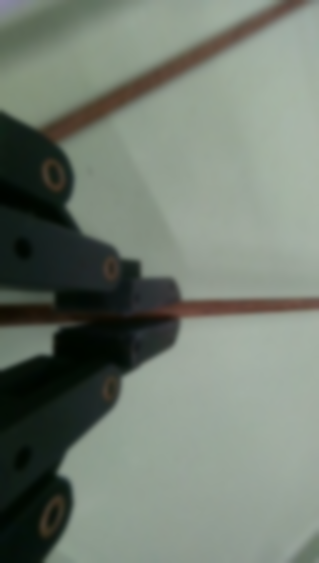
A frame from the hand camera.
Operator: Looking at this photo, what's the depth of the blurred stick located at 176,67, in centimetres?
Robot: 11.2 cm.
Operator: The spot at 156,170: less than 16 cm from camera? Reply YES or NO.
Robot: YES.
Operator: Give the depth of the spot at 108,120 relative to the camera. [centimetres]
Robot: 10.8 cm.
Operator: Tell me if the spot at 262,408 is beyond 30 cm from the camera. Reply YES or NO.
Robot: NO.
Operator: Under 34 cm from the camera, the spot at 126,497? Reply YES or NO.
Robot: YES.
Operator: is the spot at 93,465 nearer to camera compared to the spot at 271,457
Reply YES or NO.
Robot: YES.
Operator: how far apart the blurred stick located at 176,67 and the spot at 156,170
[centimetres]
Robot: 4.0 cm.
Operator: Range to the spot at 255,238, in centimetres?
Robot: 14.6 cm.
